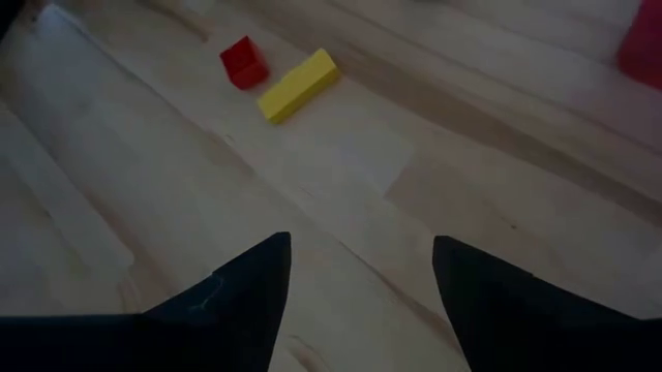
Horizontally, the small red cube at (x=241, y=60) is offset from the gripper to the left.
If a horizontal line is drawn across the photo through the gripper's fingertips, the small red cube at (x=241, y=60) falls above it.
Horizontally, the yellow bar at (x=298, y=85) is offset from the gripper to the left.
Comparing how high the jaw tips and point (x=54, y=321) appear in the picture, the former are higher.
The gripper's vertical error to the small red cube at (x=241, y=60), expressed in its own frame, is 5.7 cm up.
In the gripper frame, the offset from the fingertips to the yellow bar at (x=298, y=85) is 4.1 cm left, 3.8 cm up and 19.7 cm forward.
